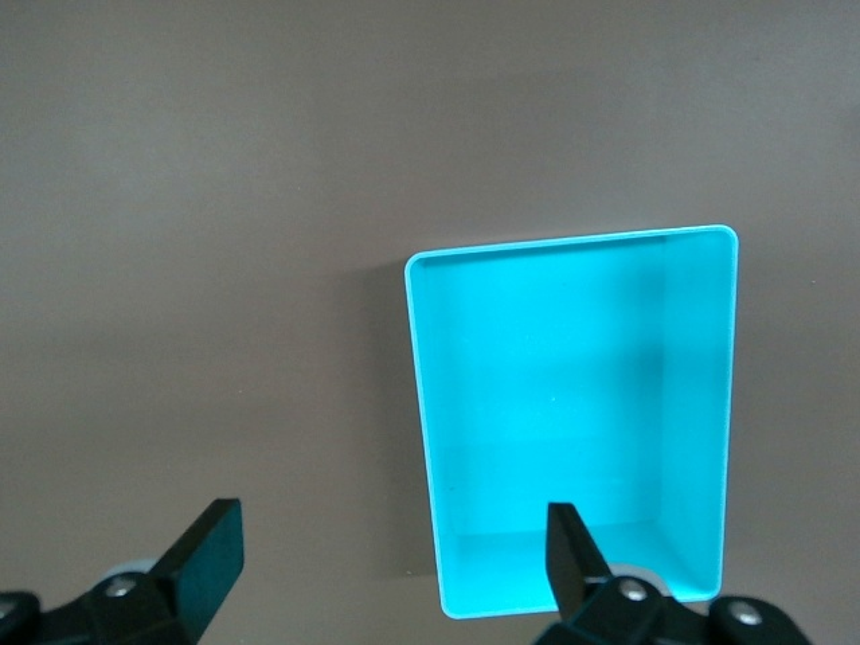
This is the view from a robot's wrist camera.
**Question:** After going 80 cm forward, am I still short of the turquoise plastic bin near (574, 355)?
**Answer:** no

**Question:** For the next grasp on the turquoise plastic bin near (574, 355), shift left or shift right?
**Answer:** right

